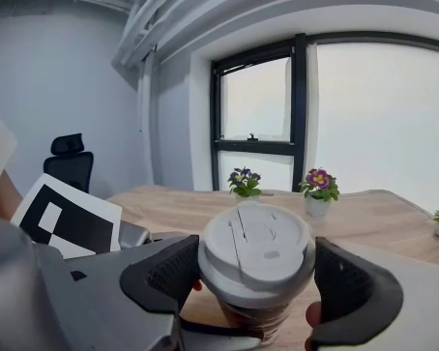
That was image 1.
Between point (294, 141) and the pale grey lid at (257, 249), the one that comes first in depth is the pale grey lid at (257, 249).
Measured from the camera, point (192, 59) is 117.2 cm away.
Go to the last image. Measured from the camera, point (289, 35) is 73.4 cm away.
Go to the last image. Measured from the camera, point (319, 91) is 79.1 cm away.
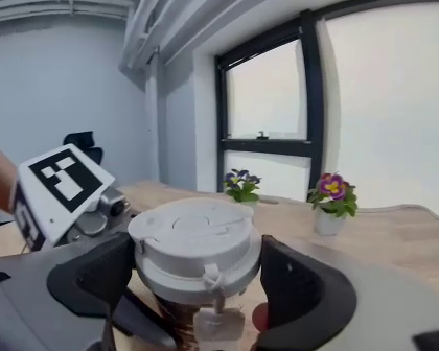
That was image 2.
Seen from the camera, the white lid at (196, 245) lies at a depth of 7.6 cm.
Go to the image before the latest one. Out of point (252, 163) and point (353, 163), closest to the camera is point (353, 163).
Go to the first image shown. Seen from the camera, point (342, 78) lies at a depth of 64.8 cm.
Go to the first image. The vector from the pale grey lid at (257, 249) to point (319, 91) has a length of 118.6 cm.
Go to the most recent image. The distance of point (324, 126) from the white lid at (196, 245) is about 104.5 cm.
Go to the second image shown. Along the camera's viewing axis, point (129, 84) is 169.6 cm out.
